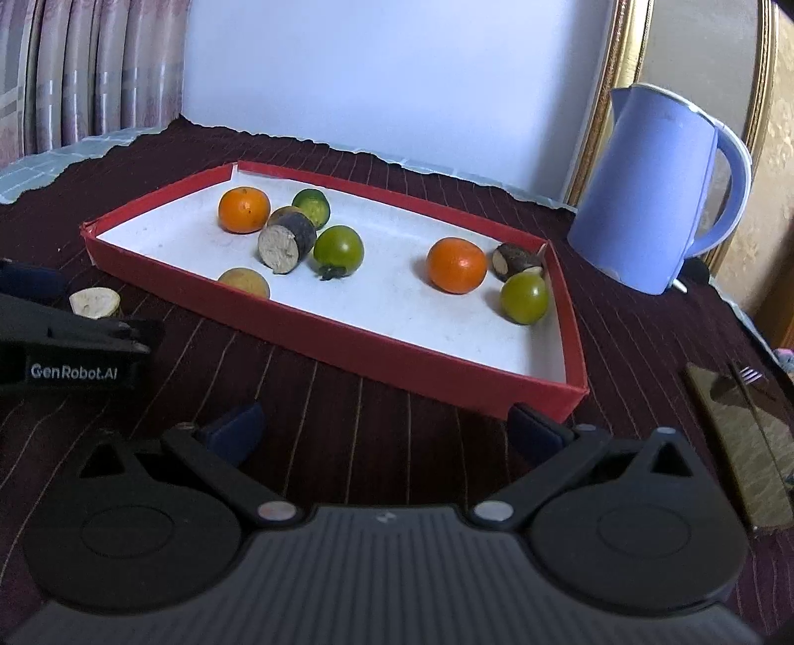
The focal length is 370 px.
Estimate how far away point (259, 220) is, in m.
0.267
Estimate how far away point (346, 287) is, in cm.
23.7
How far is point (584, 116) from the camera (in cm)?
61.7
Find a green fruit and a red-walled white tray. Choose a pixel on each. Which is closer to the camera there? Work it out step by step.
Green fruit: pixel (340, 247), depth ≈ 22.9 cm
Red-walled white tray: pixel (420, 350), depth ≈ 14.9 cm
Comparison: 14.9 < 22.9
Closer to the camera: red-walled white tray
